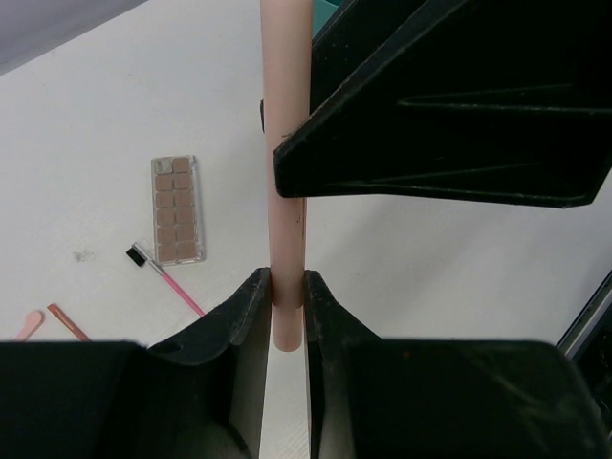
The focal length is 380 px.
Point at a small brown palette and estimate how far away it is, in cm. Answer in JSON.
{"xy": [179, 241], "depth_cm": 40.8}
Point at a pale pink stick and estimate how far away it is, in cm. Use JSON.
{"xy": [285, 18], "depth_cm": 8.3}
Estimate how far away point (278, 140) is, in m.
0.100
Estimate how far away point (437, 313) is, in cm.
42.9
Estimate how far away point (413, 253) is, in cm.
44.8
